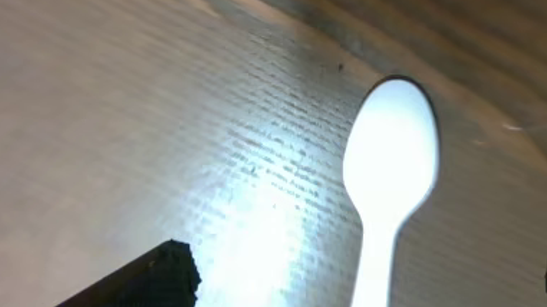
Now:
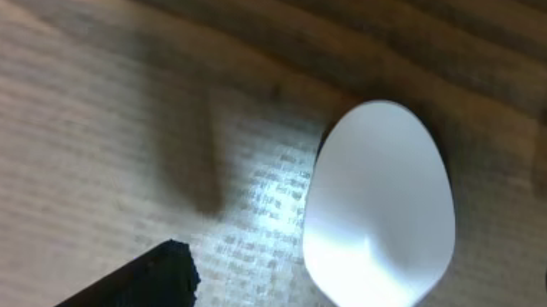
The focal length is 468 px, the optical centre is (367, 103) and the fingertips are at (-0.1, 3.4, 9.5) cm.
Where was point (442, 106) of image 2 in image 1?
[436, 88]
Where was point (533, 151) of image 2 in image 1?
[488, 123]
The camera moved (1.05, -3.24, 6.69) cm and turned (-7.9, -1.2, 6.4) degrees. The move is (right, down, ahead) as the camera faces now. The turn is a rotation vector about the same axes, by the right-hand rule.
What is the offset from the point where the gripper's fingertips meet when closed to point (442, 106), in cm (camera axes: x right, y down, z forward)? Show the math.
Same point in image 1: (436, 88)
Lens distortion: small
Without the rotation = (436, 88) rotated by (7.9, 1.2, -6.4) degrees = (441, 14)
Disparity in y = 14 - 106 = -92 px
Pixels from centre = 14 - 103 = -89 px
Depth = (focal length × move down - pixels from centre × move ahead) / disparity = (468 × (-3.24) - (-89) × 6.69) / (-92) = (-1516.32 - (-595.41)) / (-92) = -920.91 / (-92) = 10.0 cm
Right of the camera = (x - centre x) × depth / focal length = (442 - 367) × 10.0 / 468 = 1.6 cm
Down from the camera = (y - centre y) × depth / focal length = (106 - 103) × 10.0 / 468 = 0.1 cm
From the fingertips = (right, down, depth) - fingertips = (1.6, 0.1, 10.0) - (-0.1, 3.4, 9.5) = (1.7, -3.3, 0.5) cm
Would the fingertips close on that exact spot? no
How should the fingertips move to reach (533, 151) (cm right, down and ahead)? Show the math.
Same point in image 1: (488, 123)
Lens distortion: small
Without the rotation = (488, 123) rotated by (7.9, 1.2, -6.4) degrees = (497, 44)
Disparity in y = 44 - 151 = -107 px
Pixels from centre = 44 - 103 = -59 px
Depth = (focal length × move down - pixels from centre × move ahead) / disparity = (468 × (-3.24) - (-59) × 6.69) / (-107) = (-1516.32 - (-394.71)) / (-107) = -1121.61 / (-107) = 10.5 cm
Right of the camera = (x - centre x) × depth / focal length = (533 - 367) × 10.5 / 468 = 3.7 cm
Down from the camera = (y - centre y) × depth / focal length = (151 - 103) × 10.5 / 468 = 1.1 cm
From the fingertips = (right, down, depth) - fingertips = (3.7, 1.1, 10.5) - (-0.1, 3.4, 9.5) = (3.8, -2.3, 1.0) cm
Would the fingertips close on that exact spot? no
